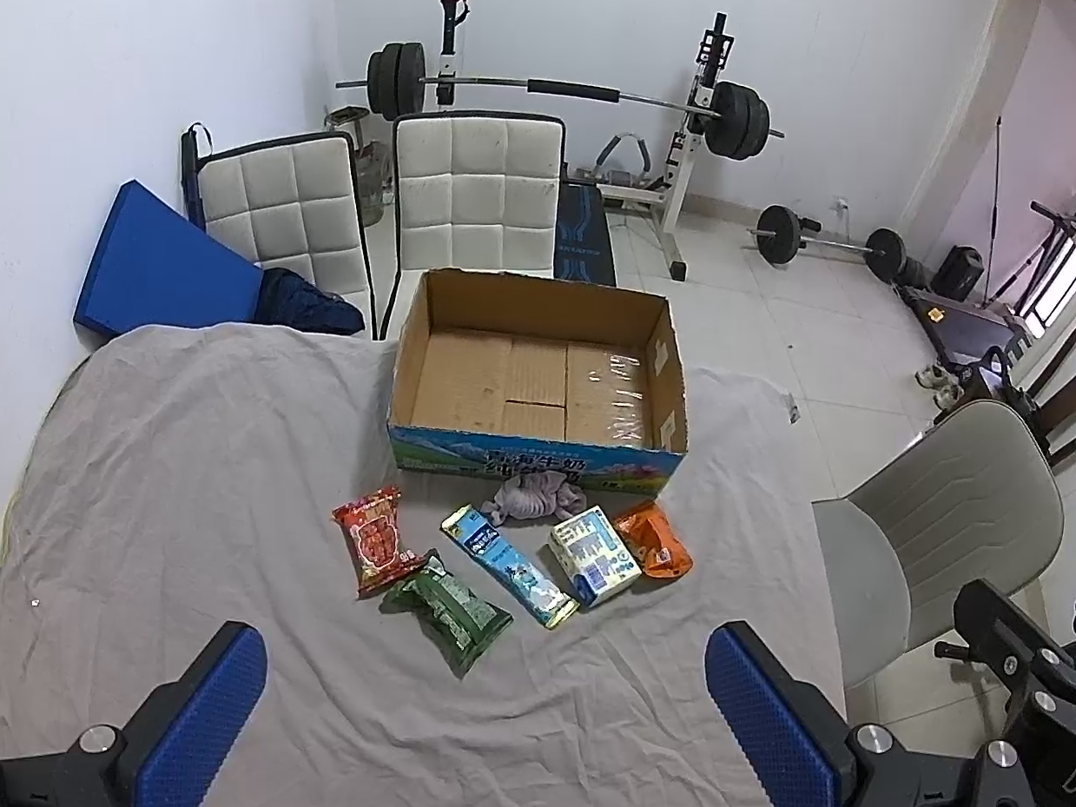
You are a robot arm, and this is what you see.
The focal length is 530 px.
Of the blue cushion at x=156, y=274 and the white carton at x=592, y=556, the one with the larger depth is the blue cushion.
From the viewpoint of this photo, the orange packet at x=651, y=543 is 525 millimeters away.
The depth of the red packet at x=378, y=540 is 524 millimeters.
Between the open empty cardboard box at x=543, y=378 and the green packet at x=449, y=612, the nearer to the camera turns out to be the green packet.
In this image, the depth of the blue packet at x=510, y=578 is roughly 517 millimeters.
